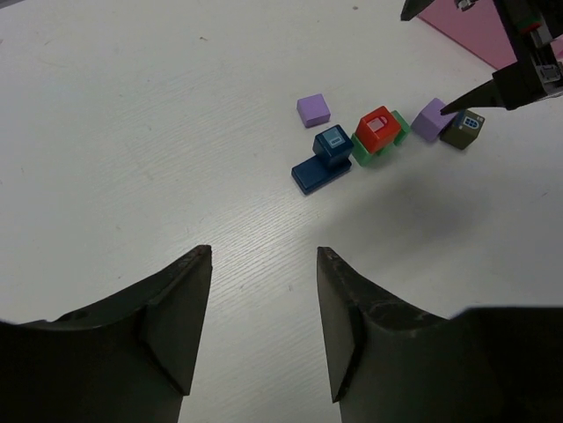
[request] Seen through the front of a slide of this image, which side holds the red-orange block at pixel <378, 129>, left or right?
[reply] Right
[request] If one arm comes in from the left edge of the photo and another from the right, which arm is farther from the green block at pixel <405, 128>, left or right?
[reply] Left
